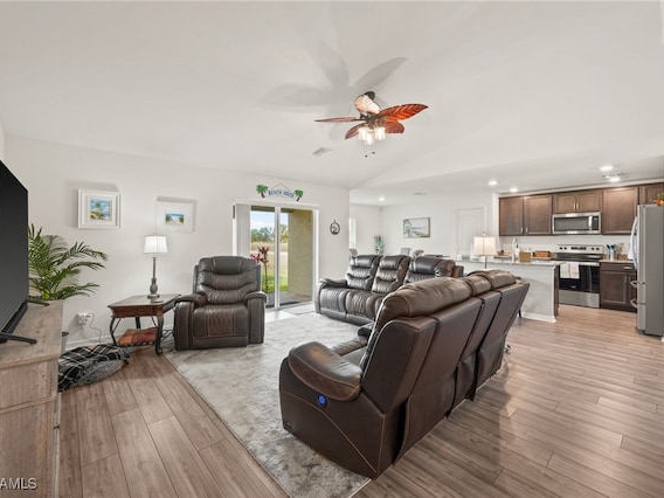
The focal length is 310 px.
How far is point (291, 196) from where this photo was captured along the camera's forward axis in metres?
5.92

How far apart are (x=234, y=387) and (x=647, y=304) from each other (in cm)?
529

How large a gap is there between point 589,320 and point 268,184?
567 centimetres

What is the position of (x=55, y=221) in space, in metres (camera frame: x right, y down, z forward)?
(-3.25, -0.32, 3.66)

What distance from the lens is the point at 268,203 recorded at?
18.4ft

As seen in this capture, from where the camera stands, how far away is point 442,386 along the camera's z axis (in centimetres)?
199

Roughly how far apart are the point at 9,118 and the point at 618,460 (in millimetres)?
5688

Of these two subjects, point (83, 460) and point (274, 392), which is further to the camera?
point (274, 392)

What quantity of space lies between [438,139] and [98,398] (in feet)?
17.0

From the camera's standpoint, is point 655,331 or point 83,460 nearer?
point 83,460

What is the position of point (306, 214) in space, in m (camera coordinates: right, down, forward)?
(-0.51, -0.70, 6.34)

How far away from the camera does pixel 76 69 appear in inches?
104

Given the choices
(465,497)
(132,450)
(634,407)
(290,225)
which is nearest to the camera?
(465,497)

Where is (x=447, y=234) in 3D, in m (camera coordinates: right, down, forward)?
(3.15, -0.40, 8.58)

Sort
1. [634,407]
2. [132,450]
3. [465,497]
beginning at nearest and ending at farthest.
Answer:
[465,497] < [132,450] < [634,407]

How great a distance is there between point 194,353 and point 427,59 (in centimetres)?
391

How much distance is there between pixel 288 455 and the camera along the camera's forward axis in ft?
6.05

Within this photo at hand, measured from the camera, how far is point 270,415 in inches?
89.0

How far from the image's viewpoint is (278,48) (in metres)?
2.70

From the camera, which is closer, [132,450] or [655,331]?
[132,450]

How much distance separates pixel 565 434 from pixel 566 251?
222 inches

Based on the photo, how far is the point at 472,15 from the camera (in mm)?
2546

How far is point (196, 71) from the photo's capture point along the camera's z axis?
2.87 meters
